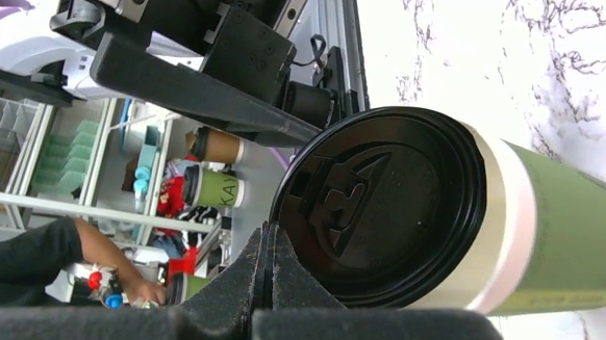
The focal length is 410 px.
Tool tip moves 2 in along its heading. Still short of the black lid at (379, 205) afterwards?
No.
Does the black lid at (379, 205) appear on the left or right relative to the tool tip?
right
